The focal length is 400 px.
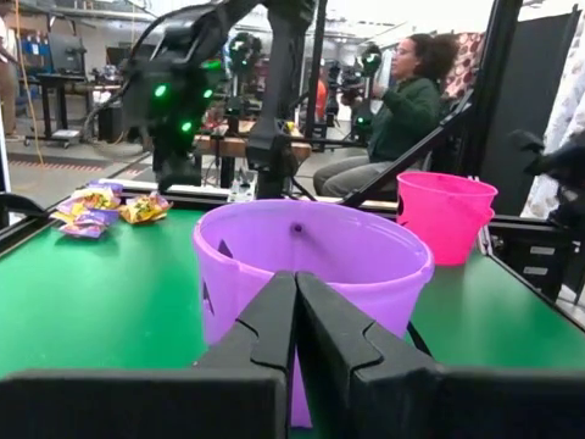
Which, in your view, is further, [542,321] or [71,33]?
[71,33]

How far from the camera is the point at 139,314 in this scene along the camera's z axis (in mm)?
413

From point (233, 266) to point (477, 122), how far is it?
2.224ft

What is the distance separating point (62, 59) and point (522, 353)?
507.4 cm

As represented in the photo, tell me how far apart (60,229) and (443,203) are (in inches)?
22.53

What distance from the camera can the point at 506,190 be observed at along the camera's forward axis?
3.574m

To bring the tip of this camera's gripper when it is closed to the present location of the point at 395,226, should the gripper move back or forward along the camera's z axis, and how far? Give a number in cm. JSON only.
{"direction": "forward", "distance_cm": 23.2}

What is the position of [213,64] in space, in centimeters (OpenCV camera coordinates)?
(-11.1, -21.9, 54.9)

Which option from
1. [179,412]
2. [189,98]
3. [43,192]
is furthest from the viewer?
[43,192]

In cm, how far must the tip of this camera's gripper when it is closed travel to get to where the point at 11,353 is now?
35.3

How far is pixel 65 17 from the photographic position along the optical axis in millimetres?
4186

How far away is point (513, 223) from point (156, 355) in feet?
2.433

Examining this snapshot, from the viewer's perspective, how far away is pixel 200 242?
0.877 ft

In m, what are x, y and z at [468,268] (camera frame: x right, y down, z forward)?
(0.265, 0.075, 0.617)

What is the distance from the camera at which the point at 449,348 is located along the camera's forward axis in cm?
41.9

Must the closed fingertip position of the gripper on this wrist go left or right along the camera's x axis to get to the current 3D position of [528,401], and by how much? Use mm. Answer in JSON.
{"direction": "right", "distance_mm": 19}

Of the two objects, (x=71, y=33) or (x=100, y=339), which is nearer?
(x=100, y=339)

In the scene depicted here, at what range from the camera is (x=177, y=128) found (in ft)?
1.822

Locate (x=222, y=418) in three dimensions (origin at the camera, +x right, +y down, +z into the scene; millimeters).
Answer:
(-6, 18, 34)

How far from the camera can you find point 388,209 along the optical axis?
82.7 cm

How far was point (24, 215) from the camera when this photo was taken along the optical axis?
1.982 feet

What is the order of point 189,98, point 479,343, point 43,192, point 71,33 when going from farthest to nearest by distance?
1. point 71,33
2. point 43,192
3. point 189,98
4. point 479,343

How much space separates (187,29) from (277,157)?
282 millimetres

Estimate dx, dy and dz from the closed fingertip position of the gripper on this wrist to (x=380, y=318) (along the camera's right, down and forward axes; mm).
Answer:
(51, 39, 130)

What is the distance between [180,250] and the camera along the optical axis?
57.4 centimetres

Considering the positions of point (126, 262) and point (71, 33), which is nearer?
point (126, 262)
